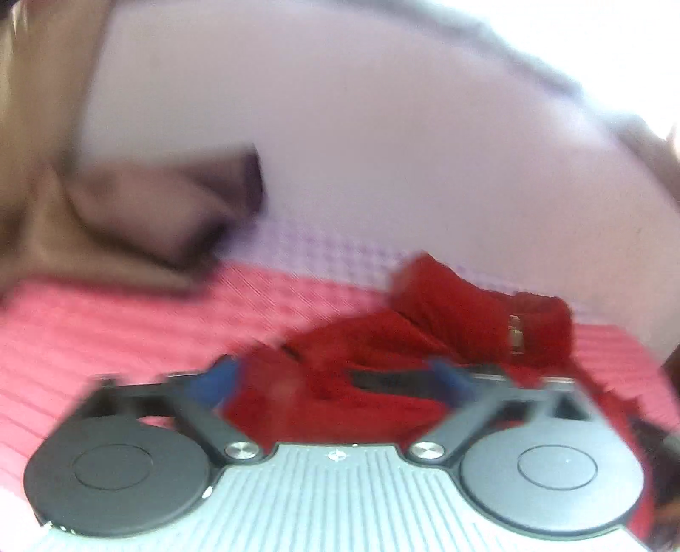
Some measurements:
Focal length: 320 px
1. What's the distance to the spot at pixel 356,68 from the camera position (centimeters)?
28.6 cm
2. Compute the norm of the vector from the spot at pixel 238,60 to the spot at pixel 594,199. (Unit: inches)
19.8 in
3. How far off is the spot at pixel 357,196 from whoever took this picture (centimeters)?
37.6 cm
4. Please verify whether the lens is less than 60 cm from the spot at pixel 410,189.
yes
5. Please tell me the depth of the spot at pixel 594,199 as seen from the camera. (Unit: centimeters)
33.1 cm
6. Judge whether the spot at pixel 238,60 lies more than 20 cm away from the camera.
yes
